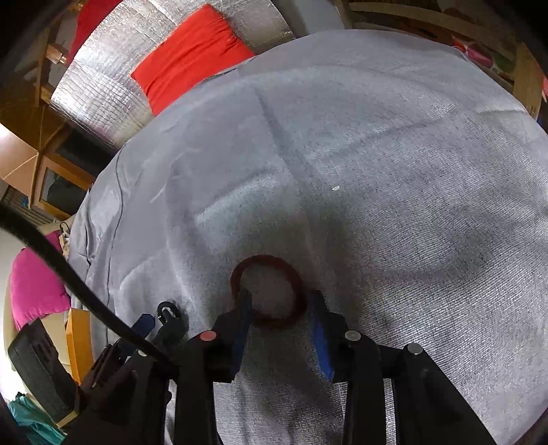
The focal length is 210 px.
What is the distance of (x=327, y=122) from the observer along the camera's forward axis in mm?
173

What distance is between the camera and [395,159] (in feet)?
0.430

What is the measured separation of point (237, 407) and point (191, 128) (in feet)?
1.419

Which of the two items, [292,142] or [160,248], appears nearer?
[292,142]

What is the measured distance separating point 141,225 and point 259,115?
25.1 centimetres

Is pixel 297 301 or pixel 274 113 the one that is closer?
pixel 297 301

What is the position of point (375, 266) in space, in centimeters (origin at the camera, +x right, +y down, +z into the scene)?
(5.8, 1.4, 11.5)

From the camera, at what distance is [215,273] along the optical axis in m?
0.167

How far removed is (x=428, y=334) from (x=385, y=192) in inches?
3.72

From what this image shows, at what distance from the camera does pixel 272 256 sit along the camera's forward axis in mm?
147

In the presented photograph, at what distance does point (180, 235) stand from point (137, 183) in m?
0.342

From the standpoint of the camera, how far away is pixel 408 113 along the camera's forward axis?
0.133 metres

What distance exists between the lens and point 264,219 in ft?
0.541

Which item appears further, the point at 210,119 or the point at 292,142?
the point at 210,119

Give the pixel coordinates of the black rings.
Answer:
[168, 313]

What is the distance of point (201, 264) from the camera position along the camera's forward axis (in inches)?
7.03

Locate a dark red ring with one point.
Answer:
[269, 291]

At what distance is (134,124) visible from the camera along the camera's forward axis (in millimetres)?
708

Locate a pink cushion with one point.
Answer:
(33, 287)

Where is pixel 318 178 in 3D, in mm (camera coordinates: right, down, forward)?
(32, -50, 157)
